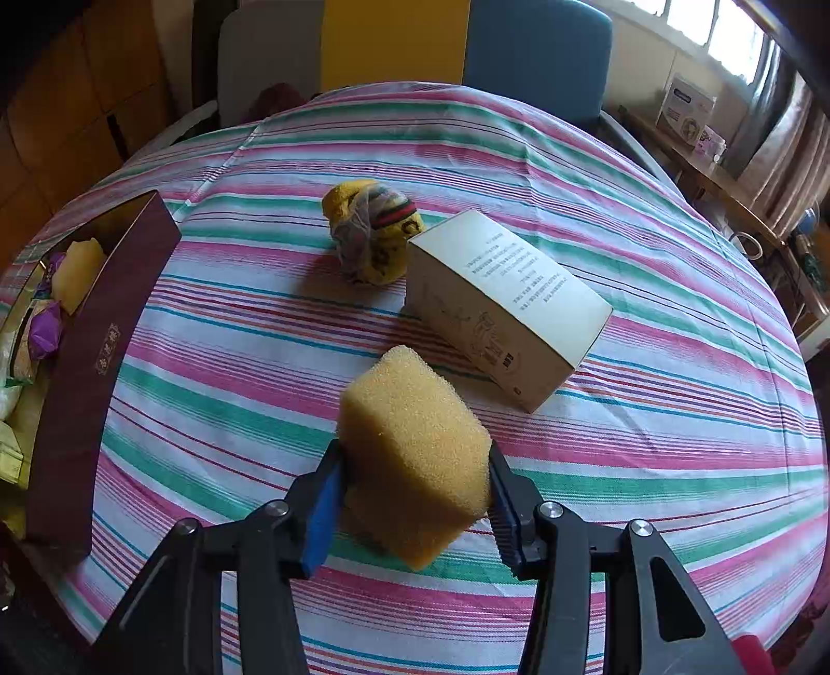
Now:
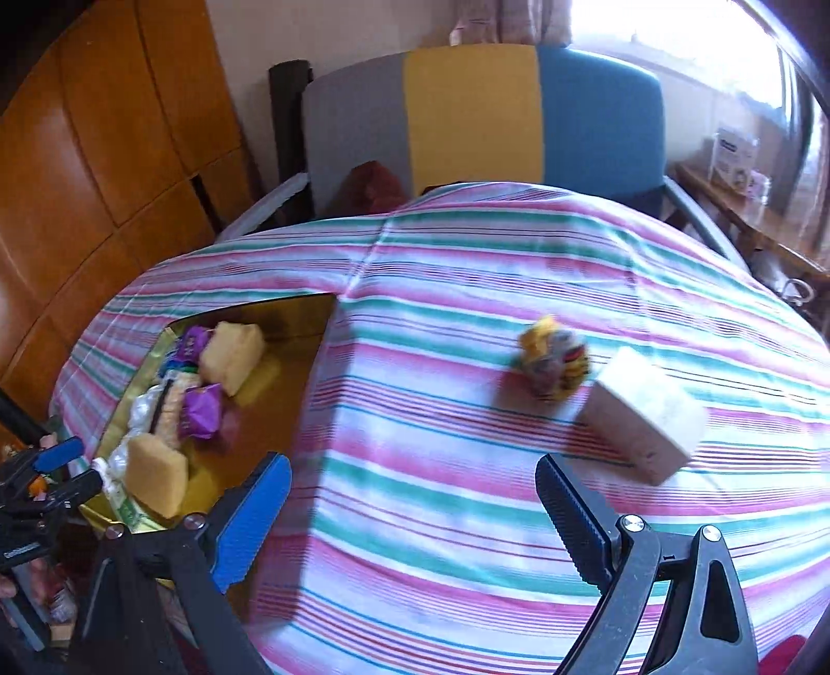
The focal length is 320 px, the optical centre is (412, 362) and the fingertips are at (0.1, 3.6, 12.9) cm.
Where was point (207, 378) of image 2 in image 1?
[54, 299]
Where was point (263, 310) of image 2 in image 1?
[109, 223]
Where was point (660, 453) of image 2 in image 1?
[522, 355]
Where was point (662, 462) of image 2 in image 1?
[528, 372]
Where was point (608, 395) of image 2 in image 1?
[432, 264]
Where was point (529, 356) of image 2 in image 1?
[332, 225]
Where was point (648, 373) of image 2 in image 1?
[501, 234]
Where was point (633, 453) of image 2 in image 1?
[484, 356]
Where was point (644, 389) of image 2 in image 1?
[489, 254]
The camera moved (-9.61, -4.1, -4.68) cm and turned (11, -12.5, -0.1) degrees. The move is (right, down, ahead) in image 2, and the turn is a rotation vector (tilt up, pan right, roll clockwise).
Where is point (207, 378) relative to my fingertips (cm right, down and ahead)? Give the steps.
In image 1: (54, 299)
Lens distortion: too large to triangulate
Estimated depth ≈ 27.4 cm
Right of the camera ≈ -20.6 cm
Down from the camera ≈ 1.5 cm
Offset = (right, down, depth) - fingertips = (-20.6, 1.5, 27.4) - (0.1, 3.6, 12.9) = (-20.7, -2.1, 14.5) cm
Between the fingers? no
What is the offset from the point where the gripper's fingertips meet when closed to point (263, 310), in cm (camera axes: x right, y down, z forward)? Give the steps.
In image 1: (109, 223)
Lens distortion: too large to triangulate
Estimated depth ≈ 30.9 cm
Right of the camera ≈ -15.7 cm
Down from the camera ≈ -5.5 cm
Offset = (right, down, depth) - fingertips = (-15.7, -5.5, 30.9) - (0.1, 3.6, 12.9) = (-15.8, -9.1, 18.0) cm
Between the fingers? no
